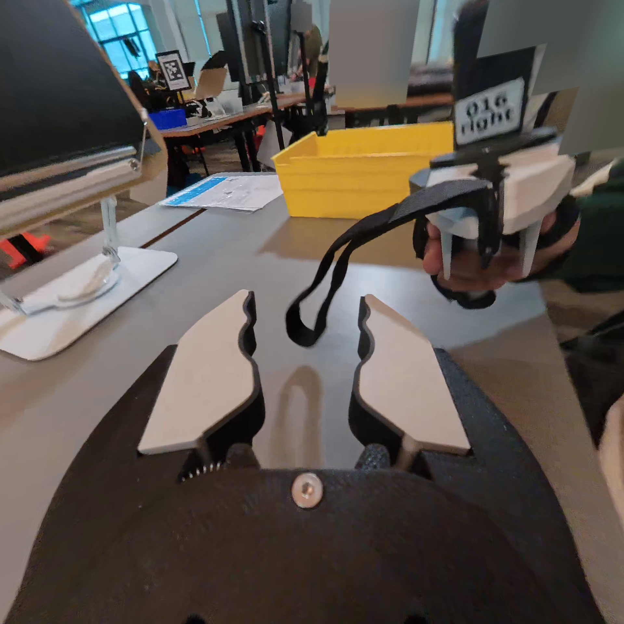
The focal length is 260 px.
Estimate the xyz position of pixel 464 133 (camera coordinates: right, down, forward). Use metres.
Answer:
(0.117, -0.137, 0.200)

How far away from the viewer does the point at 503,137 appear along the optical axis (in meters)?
0.192

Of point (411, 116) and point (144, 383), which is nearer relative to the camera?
point (144, 383)

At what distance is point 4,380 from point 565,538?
1.413ft

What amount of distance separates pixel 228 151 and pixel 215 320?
563.0 centimetres

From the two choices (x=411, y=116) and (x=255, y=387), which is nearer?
(x=255, y=387)

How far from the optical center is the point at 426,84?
4.323 ft

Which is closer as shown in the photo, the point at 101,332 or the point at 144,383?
the point at 144,383

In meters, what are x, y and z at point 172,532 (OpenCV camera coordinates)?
(-0.024, 0.038, 0.045)

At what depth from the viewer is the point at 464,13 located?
15.6 centimetres

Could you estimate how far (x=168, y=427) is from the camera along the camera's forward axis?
6.5 cm

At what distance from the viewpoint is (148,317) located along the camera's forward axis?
0.322 metres

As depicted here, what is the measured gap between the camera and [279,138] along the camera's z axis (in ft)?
3.952

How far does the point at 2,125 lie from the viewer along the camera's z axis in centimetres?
23.5

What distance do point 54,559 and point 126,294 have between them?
38.3 cm

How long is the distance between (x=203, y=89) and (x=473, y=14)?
2812 millimetres

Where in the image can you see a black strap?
[337, 256]

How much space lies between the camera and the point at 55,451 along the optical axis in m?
0.209

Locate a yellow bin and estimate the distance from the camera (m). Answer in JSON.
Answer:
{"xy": [354, 175], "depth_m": 0.402}

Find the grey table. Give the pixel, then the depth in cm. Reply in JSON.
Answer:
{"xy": [219, 270], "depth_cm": 38.6}
